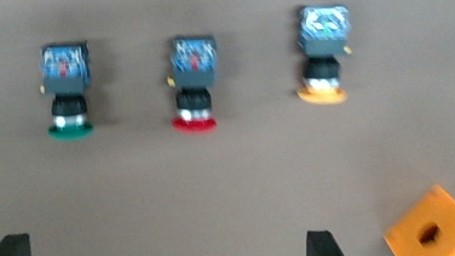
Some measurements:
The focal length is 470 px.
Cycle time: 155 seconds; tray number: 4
1. Determine if the end effector, advanced 500 millimeters along its pointing direction, would still be short of the orange block seen at (448, 246). Answer in JSON.
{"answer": false}
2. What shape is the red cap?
Round and flat
3. In the direction the gripper is pointing, how far off is the green-capped button seen at (67, 95) in mm? A rough figure will do. Answer in JSON.
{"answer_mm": 231}
4. To line the tool tip up with the orange block seen at (448, 246), do you move up or down in the image? Answer in JSON.
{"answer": "down"}
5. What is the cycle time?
155 seconds
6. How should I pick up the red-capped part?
Grip it gently around its sturdy body and lift it straight up.
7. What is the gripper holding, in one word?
Nothing
